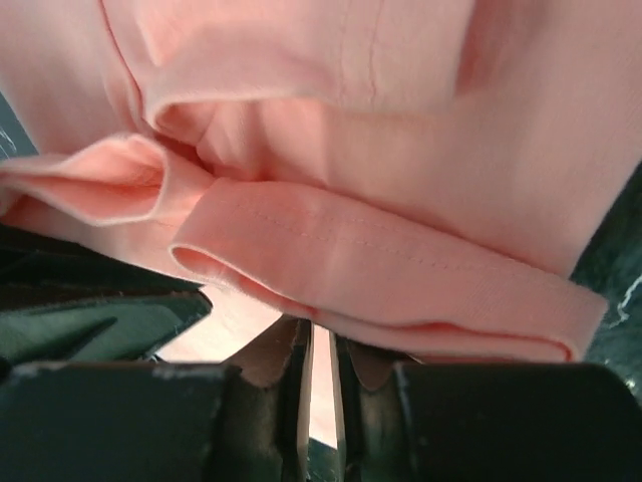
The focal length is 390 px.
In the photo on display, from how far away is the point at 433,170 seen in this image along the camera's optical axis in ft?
0.30

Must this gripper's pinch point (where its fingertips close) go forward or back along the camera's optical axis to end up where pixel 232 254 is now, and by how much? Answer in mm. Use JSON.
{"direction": "back", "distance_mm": 42}

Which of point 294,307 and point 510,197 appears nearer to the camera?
point 510,197

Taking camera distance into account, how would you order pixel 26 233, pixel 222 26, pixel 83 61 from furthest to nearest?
pixel 26 233, pixel 83 61, pixel 222 26

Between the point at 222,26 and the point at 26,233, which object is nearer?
the point at 222,26

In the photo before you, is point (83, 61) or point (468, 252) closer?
point (468, 252)

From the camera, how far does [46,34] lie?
13.9 cm

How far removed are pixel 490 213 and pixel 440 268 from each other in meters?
0.02

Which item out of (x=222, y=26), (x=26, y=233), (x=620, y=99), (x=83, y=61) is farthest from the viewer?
(x=26, y=233)

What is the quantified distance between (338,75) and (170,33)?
0.05 meters

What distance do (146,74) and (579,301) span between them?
13.0 cm

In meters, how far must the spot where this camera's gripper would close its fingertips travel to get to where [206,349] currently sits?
0.14

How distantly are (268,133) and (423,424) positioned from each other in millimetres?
92

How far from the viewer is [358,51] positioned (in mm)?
79

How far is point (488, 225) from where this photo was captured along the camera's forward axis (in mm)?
93

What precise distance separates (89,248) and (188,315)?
0.167 feet

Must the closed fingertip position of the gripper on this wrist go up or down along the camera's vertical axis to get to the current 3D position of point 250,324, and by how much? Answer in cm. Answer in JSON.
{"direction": "down", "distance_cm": 2.1}

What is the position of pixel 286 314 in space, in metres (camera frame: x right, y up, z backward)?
(-0.011, -0.020, -0.114)

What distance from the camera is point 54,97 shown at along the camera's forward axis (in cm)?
15.7

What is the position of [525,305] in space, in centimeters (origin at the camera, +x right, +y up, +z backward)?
(4.5, -1.3, -8.7)

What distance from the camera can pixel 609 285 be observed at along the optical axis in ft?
0.31

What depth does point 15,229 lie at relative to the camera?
158 millimetres

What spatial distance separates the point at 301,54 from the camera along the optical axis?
8.5 centimetres

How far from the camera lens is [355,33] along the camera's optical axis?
0.254 ft

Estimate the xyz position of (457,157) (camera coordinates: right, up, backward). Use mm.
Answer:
(30, 20, -88)

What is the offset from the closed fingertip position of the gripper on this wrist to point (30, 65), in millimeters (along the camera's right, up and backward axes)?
(-113, 89, -2)

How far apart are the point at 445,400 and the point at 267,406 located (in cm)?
2.5
